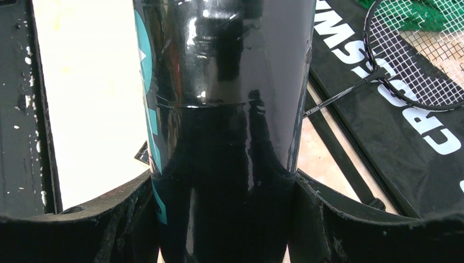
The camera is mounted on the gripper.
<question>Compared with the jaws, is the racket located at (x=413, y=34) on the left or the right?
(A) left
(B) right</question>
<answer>B</answer>
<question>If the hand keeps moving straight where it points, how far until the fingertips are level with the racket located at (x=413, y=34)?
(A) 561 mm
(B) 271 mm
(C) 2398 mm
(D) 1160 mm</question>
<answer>B</answer>
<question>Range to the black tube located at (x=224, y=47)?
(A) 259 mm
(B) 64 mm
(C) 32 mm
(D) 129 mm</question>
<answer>B</answer>
